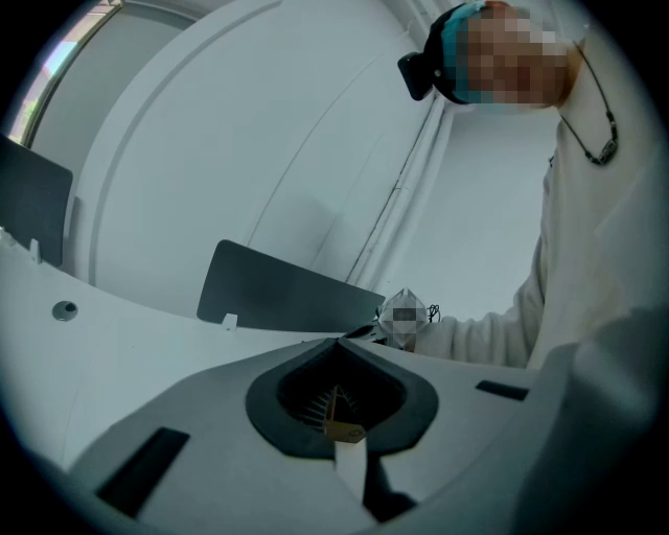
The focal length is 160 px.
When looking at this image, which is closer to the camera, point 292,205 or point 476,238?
point 292,205

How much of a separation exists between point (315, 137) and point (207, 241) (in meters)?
0.49

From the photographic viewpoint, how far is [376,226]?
79.3cm

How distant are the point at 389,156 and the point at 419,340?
0.83 meters

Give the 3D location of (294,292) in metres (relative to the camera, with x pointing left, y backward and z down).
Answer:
(0.132, -0.489, 0.085)

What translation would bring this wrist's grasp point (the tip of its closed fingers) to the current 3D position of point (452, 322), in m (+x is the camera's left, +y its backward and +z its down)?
(-0.215, -0.143, 0.056)

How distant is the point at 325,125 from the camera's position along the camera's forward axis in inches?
18.26

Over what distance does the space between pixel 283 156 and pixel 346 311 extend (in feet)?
2.13

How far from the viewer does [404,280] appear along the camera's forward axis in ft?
3.26

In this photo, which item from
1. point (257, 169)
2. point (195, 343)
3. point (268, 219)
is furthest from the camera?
point (268, 219)

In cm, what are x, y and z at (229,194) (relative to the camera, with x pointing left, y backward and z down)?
(30.7, -38.4, -20.4)

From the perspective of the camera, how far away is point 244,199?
413 mm

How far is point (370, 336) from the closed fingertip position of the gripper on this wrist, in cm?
21.3

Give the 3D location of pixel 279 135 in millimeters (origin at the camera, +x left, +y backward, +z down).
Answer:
(174, -394, -406)

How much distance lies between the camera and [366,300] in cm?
74.2

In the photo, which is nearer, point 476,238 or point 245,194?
point 245,194

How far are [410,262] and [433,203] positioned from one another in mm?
470

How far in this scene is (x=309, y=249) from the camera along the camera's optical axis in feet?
2.04

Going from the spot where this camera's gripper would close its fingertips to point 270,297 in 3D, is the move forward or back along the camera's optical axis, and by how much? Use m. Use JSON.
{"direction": "forward", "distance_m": 0.338}

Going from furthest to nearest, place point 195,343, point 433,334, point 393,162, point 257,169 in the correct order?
point 393,162 → point 257,169 → point 195,343 → point 433,334

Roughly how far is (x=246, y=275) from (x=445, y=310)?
101.9 centimetres

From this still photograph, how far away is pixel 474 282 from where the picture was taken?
0.75 metres

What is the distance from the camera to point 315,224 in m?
0.59

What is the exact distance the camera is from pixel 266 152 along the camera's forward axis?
1.295 ft

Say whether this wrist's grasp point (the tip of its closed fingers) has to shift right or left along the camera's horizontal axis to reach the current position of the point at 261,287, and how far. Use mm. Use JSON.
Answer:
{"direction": "left", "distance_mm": 217}

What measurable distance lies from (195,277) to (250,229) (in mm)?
231

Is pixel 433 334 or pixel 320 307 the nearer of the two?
pixel 433 334
